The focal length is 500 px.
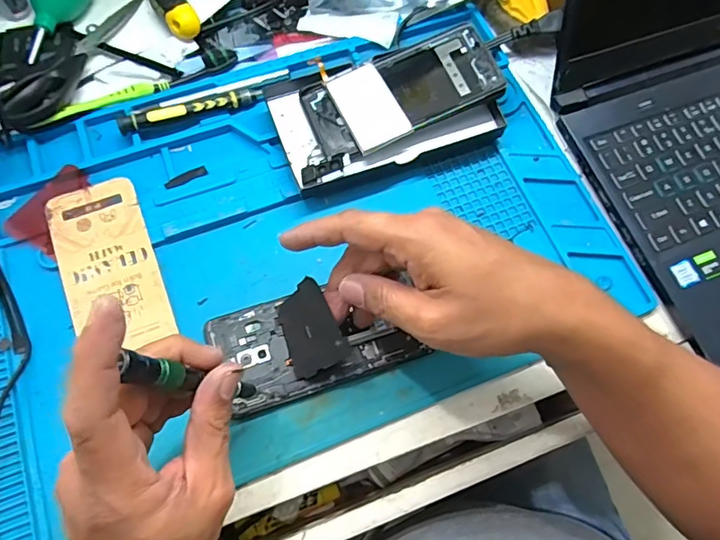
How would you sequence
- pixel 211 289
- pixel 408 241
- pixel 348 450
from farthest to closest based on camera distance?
pixel 211 289, pixel 348 450, pixel 408 241

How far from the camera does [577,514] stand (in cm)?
49.9

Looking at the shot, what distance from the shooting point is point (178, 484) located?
244mm

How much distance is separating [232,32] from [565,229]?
1.142 feet

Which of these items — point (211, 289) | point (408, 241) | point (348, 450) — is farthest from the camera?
point (211, 289)

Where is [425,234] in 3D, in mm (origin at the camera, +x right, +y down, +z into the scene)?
(35, -19, 262)

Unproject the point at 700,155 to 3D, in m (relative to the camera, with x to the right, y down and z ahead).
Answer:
(0.281, -0.094, 0.409)

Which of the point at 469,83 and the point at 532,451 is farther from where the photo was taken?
the point at 469,83

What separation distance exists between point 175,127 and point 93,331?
26.3 cm

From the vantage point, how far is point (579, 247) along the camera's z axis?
0.389m

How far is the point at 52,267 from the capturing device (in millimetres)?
374

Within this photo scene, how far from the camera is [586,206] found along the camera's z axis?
406 mm

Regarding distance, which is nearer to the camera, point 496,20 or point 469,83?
point 469,83

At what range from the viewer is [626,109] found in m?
0.424

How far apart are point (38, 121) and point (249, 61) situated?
0.589ft

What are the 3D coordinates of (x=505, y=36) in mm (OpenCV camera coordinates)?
(132, -212, 450)

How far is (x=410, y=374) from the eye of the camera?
35.4 cm

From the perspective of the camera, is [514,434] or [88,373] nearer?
[88,373]

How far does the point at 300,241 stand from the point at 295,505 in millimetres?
240

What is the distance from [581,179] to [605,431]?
20.4 centimetres

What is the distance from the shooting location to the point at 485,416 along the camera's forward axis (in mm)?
348

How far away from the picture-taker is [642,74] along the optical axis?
0.428 m
